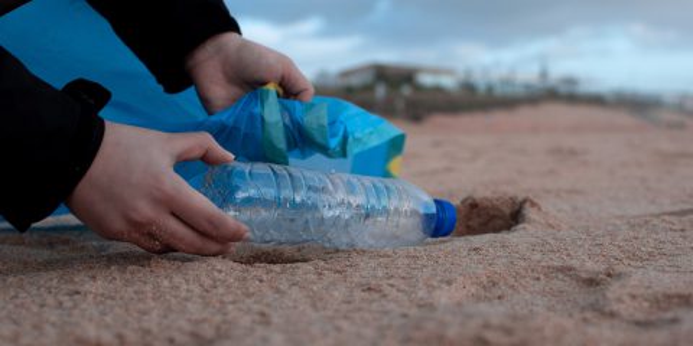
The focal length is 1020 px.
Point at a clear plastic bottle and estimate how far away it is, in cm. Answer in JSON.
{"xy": [325, 208], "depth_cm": 108.5}
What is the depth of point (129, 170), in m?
0.838
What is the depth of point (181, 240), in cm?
86.8
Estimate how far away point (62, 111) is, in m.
0.828
